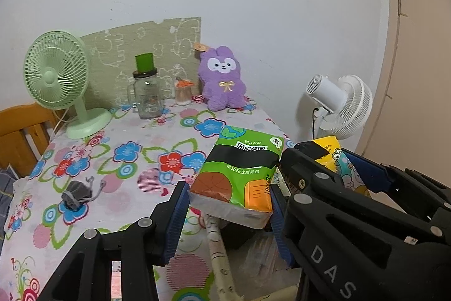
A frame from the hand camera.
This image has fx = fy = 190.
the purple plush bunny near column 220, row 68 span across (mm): 118
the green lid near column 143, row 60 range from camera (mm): 457
